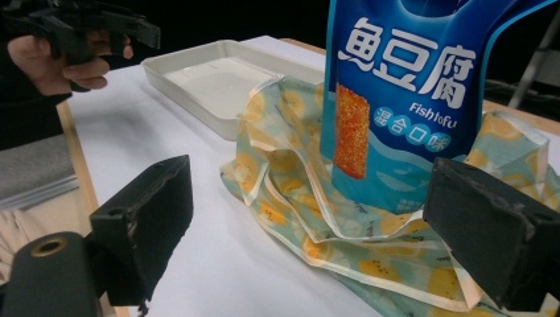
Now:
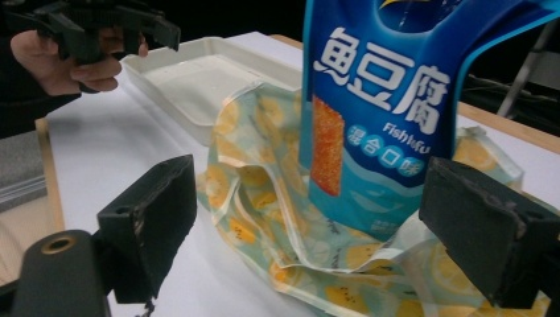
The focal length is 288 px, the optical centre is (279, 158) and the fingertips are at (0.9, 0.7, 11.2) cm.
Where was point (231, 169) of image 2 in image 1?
[261, 154]
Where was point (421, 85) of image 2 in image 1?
[446, 64]
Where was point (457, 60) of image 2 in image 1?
[483, 36]
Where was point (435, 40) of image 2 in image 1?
[459, 21]
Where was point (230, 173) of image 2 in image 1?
[260, 159]
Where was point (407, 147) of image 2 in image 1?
[434, 123]
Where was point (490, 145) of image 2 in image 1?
[514, 120]
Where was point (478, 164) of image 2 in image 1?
[504, 135]
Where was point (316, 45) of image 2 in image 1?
[340, 36]
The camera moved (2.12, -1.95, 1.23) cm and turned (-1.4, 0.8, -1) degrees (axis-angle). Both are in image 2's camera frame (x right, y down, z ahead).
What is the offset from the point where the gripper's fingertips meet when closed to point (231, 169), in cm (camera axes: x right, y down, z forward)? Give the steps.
Match in image 1: (261, 154)
Lens distortion: small
Corrected for the turn = (261, 154) rotated by (1.4, -0.8, 1) degrees = (257, 147)
Parallax in x = 257 - 231 = 26 px
Pixels from centre = 257 - 279 = -22 px
Depth = (focal length * move right - pixels from centre * move ahead) / parallax = (288 * 2.12 - (-22) * 1.23) / 26 = (610.56 - (-27.06)) / 26 = 637.62 / 26 = 24.5 cm
Right of the camera = (x - centre x) * depth / focal length = (231 - 279) * 24.5 / 288 = -4.1 cm
Down from the camera = (y - centre y) * depth / focal length = (169 - 158) * 24.5 / 288 = 0.9 cm
Offset = (right, down, depth) - fingertips = (-4.1, 0.9, 24.5) - (0.9, 0.7, 11.2) = (-5.0, 0.2, 13.3) cm
Between the fingers? no
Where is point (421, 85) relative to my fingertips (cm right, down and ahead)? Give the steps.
Match in image 1: (446, 64)
Lens distortion: small
Corrected for the turn = (446, 64) rotated by (1.4, -0.8, 1) degrees = (444, 60)
Parallax in y = 60 - 85 = -25 px
Pixels from centre = 60 - 158 = -98 px
Depth = (focal length * move down - pixels from centre * move ahead) / parallax = (288 * (-1.95) - (-98) * 1.23) / (-25) = (-561.6 - (-120.54)) / (-25) = -441.06 / (-25) = 17.6 cm
Right of the camera = (x - centre x) * depth / focal length = (421 - 279) * 17.6 / 288 = 8.7 cm
Down from the camera = (y - centre y) * depth / focal length = (85 - 158) * 17.6 / 288 = -4.5 cm
Offset = (right, down, depth) - fingertips = (8.7, -4.5, 17.6) - (0.9, 0.7, 11.2) = (7.8, -5.2, 6.4) cm
Between the fingers? no
